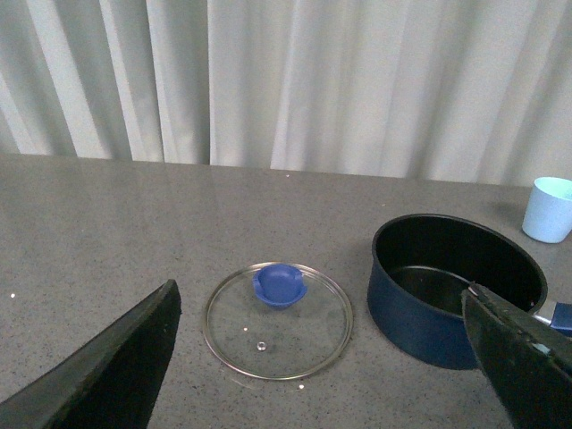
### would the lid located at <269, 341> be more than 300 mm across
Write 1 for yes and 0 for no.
0

